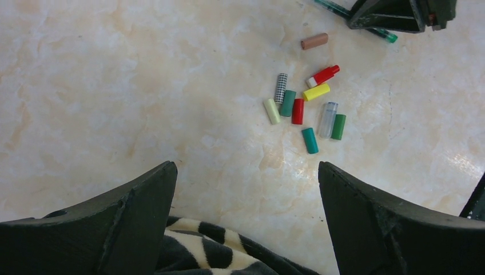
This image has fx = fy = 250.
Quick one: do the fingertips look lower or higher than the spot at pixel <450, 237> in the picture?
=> higher
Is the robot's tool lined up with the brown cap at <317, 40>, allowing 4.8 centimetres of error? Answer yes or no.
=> no
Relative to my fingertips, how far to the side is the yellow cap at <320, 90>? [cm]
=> right 8.7 centimetres
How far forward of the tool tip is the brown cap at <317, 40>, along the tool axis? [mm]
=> 195 millimetres
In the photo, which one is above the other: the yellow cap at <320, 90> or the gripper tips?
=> the yellow cap at <320, 90>
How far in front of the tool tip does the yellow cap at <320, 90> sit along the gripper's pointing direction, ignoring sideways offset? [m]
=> 0.149 metres
